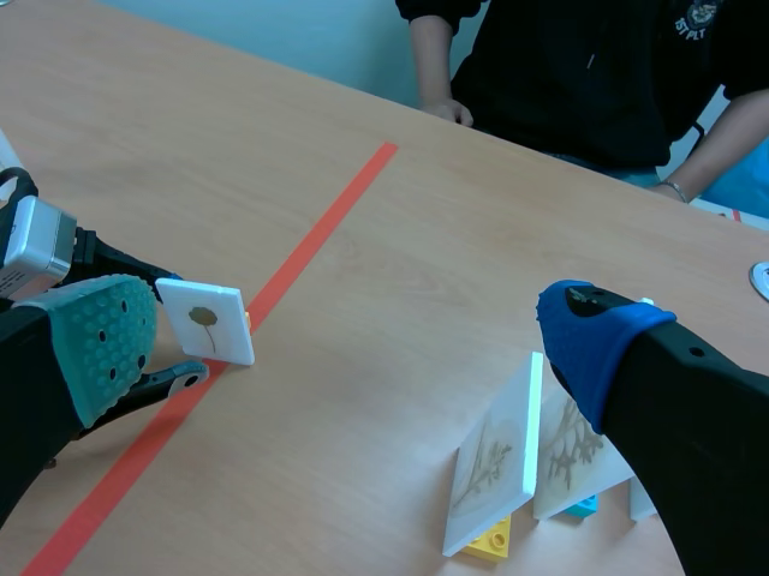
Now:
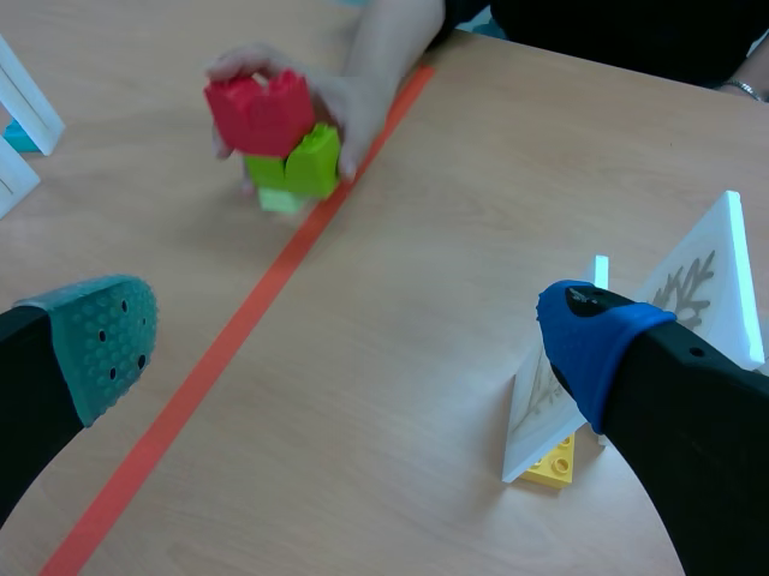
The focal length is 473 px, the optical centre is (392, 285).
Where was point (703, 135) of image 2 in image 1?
[630, 227]
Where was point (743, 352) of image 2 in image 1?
hidden
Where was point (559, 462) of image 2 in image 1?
[496, 537]
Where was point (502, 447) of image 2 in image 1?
[444, 519]
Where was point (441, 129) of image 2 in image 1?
[399, 204]
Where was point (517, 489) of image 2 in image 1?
[457, 562]
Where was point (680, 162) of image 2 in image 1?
[611, 251]
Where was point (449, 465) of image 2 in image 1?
[393, 537]
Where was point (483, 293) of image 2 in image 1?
[431, 366]
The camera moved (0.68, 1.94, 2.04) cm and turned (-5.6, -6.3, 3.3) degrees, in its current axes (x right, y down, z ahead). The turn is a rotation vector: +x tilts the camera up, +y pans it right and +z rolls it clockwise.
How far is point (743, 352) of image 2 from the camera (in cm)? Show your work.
Same point in image 1: hidden, so can't triangulate
Depth ≈ 18.2 cm
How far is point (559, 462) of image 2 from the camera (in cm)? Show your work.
Same point in image 1: (496, 537)
Lens distortion: small
Corrected for the turn = (496, 537) rotated by (5.6, 6.3, -3.3) degrees = (559, 480)
Parallax in y = 480 − 462 = 18 px
Pixels from centre = 480 − 285 = 195 px
Depth = (focal length × move down − pixels from centre × move ahead) / parallax = (473 × 1.94 − 195 × 2.04) / 18 = (917.62 − 397.8) / 18 = 519.82 / 18 = 28.9 cm
